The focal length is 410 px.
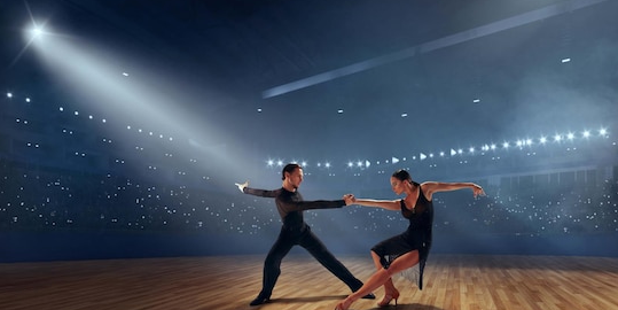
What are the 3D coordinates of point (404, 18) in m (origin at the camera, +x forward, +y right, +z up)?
(8.15, 1.91, 2.72)

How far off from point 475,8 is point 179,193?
10.8m

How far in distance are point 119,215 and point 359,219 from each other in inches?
399

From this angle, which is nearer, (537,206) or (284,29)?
(284,29)

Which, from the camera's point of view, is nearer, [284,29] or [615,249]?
[284,29]

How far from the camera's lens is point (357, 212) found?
1867 centimetres

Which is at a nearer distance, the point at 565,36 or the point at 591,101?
the point at 565,36

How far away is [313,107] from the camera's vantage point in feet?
45.1

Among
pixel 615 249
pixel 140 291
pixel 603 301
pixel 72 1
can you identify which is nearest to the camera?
pixel 603 301

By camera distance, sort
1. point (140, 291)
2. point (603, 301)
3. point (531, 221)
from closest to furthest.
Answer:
point (603, 301) < point (140, 291) < point (531, 221)

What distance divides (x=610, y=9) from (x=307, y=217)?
12888 millimetres

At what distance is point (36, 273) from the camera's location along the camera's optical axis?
7.27 m

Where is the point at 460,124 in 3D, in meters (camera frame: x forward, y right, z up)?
(15.72, 5.86, 1.18)

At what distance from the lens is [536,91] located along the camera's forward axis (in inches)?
485

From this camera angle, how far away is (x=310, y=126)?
1603 centimetres

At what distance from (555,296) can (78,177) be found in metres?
11.5

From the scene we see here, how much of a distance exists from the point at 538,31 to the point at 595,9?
108 centimetres

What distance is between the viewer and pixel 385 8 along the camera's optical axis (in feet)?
25.7

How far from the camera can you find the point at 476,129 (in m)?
16.1

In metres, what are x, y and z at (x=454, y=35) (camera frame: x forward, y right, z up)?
(8.60, 3.09, 2.54)

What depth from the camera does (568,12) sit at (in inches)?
309

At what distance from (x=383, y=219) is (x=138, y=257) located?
33.8ft

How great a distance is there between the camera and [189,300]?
472cm
